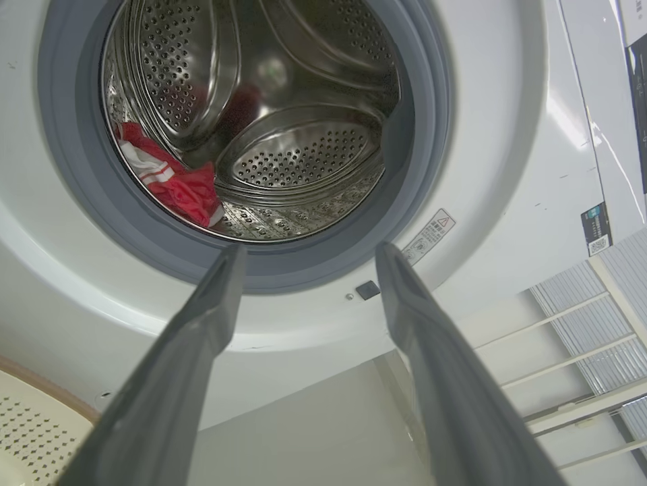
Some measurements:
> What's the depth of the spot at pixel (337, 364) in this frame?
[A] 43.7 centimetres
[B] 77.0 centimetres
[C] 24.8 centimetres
A
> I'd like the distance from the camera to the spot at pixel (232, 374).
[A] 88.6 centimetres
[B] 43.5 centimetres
B
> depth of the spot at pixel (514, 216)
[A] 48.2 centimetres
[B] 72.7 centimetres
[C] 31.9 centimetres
C
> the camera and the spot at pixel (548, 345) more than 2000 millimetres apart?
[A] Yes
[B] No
A
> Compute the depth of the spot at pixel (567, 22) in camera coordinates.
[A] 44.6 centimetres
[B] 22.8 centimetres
B
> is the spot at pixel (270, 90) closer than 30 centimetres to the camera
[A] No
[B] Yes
A
